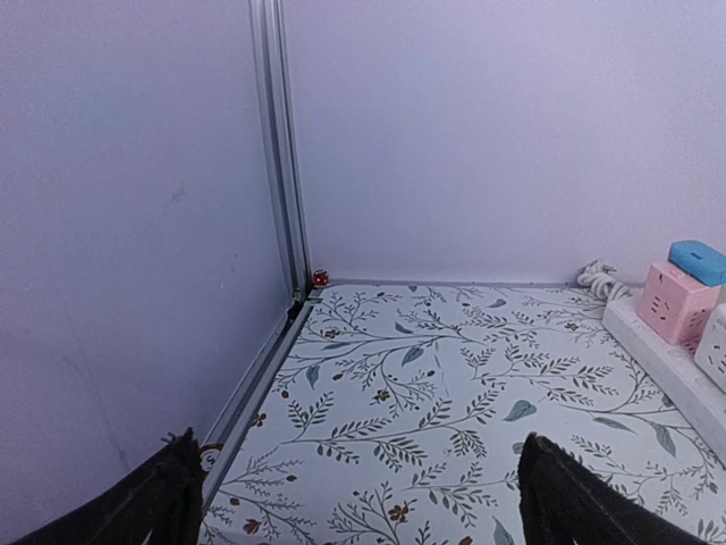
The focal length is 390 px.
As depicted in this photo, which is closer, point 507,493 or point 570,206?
point 507,493

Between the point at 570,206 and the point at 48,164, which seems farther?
the point at 570,206

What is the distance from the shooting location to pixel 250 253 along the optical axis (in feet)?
1.406

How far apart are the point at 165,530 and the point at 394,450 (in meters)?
0.216

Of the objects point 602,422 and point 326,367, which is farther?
point 326,367

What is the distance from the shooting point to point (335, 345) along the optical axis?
1.273 ft

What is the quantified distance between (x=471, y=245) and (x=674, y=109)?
0.339m

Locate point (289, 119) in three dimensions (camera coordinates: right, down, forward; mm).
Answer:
(-88, -186, 459)

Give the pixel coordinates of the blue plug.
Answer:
(698, 259)

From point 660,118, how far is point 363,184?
40.5 cm

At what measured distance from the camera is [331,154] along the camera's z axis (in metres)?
0.476

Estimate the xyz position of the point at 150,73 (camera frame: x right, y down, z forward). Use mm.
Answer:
(-162, -150, 244)

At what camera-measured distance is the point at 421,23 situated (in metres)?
0.386

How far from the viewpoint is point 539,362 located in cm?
33.3

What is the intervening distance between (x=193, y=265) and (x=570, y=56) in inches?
18.44

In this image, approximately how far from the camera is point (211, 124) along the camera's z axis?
33.6 cm

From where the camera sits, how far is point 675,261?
287 mm

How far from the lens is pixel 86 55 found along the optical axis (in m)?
0.180

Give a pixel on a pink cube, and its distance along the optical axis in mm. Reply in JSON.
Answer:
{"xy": [677, 300], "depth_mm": 266}
